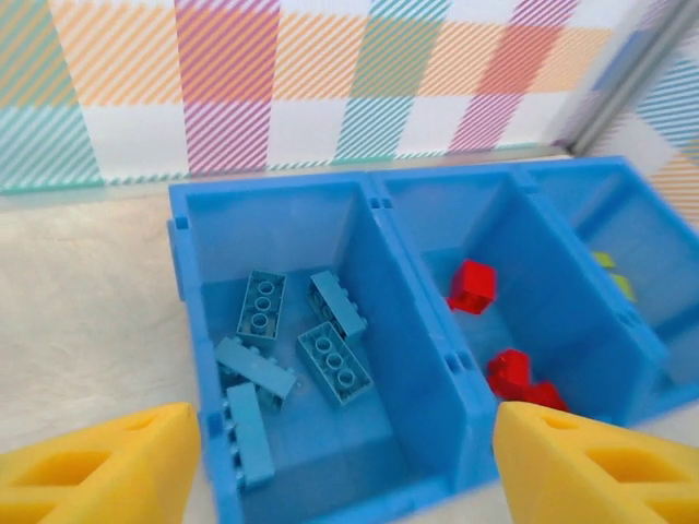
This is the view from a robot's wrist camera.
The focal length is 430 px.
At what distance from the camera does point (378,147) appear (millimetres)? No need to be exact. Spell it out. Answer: Five hundred fifty-three millimetres.
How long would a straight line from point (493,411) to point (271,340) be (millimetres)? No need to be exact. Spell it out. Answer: One hundred seventy millimetres.
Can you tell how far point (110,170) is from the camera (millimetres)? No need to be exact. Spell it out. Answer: Four hundred thirty-eight millimetres.
